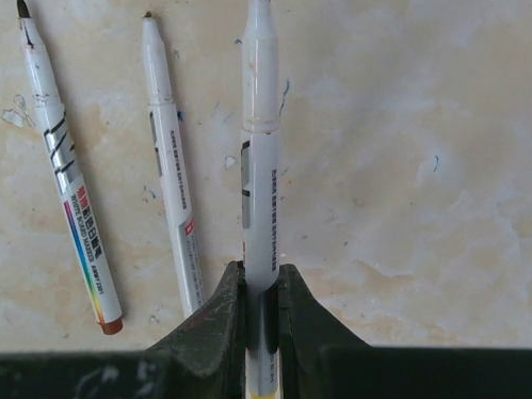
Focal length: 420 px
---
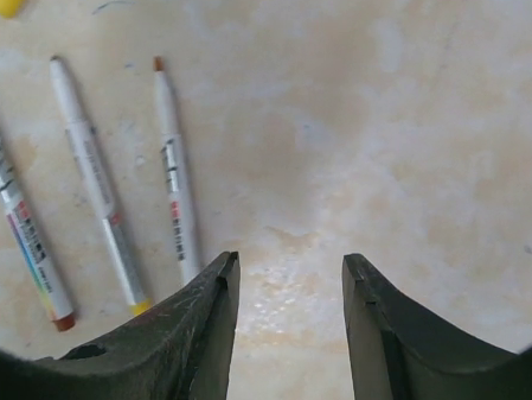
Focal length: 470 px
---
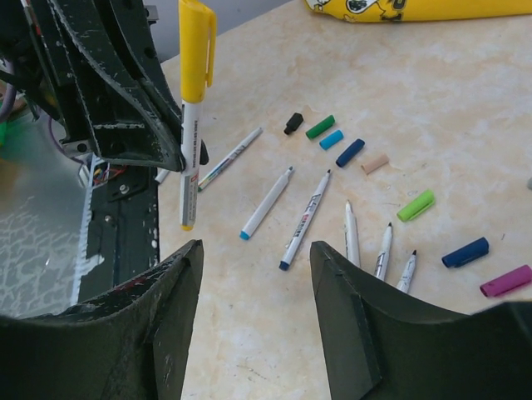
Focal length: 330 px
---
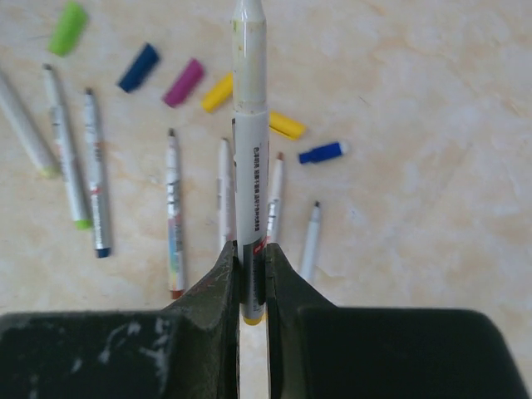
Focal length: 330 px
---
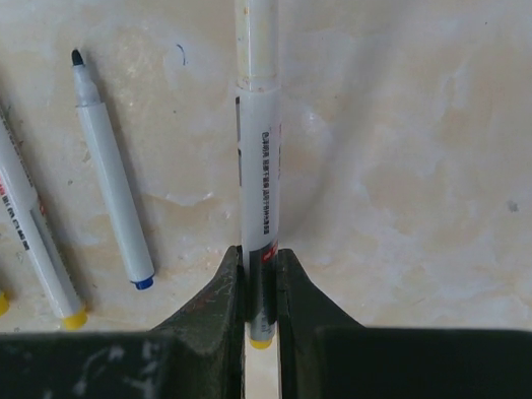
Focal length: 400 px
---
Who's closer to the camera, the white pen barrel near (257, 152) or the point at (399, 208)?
the white pen barrel near (257, 152)
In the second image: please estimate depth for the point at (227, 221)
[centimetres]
24.0 cm
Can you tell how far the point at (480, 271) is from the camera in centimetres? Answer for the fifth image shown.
17.0 cm
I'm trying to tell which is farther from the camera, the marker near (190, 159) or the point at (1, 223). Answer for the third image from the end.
the point at (1, 223)
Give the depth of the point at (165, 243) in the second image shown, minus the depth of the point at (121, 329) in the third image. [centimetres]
18.0 cm
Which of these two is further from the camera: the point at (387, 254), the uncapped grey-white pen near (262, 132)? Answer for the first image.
the point at (387, 254)
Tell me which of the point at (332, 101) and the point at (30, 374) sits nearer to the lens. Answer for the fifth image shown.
the point at (30, 374)
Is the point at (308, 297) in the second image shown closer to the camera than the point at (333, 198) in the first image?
no
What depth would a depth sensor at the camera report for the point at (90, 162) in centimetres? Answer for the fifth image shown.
14.2 cm
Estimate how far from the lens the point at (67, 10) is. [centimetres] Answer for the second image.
21.8 cm
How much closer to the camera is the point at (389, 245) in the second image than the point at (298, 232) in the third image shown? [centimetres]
11.8 cm
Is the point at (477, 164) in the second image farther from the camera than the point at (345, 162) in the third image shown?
no
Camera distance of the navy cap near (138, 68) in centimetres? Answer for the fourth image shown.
25.3 cm
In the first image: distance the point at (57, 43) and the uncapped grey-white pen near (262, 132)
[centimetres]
9.9 cm
